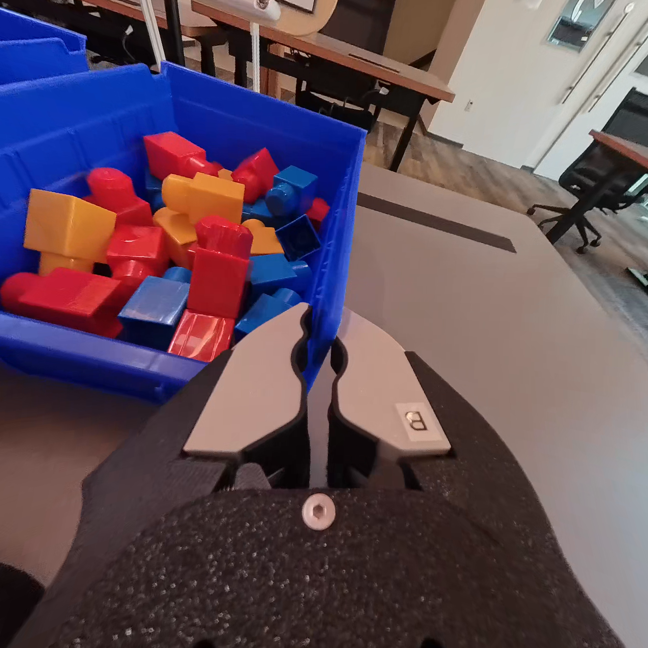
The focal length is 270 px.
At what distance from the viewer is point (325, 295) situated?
0.424 ft

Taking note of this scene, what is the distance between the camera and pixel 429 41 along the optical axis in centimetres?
420.5

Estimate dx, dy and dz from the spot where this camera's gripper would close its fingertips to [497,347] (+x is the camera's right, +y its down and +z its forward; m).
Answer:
(0.175, 0.032, 0.127)

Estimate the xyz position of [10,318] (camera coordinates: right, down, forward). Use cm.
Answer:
(-13.9, -0.2, 12.0)

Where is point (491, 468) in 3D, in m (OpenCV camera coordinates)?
(0.038, 0.033, 0.062)

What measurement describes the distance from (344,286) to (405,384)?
2.02 inches

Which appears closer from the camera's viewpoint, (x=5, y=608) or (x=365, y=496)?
(x=365, y=496)

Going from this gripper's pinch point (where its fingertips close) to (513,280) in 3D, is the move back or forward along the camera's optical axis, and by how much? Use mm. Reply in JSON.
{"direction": "forward", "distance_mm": 224}

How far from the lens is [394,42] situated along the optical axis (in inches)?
168.27

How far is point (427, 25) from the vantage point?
4.10 m

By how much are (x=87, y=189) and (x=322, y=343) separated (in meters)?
0.23

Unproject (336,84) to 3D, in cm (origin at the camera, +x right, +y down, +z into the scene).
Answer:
(6.4, -118.4, 134.4)

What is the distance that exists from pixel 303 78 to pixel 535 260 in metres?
1.52

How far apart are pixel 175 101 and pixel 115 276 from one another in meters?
0.22

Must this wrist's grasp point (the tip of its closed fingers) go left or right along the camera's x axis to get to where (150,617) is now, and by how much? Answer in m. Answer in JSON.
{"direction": "left", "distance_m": 0.023}

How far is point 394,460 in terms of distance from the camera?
0.208 feet

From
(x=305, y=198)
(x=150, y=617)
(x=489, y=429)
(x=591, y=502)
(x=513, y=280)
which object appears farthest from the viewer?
(x=513, y=280)

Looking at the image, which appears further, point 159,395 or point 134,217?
point 134,217

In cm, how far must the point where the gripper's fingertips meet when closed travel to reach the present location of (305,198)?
16.6

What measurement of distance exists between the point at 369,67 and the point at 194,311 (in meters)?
1.57

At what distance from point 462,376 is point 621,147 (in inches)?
90.83

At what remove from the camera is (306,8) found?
1.019 feet

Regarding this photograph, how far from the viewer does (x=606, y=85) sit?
3225 mm

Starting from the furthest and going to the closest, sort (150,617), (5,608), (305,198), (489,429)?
(305,198) → (5,608) → (489,429) → (150,617)

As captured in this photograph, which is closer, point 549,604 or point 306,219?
point 549,604

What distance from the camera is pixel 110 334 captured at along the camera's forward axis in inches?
6.64

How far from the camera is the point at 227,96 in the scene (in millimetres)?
272
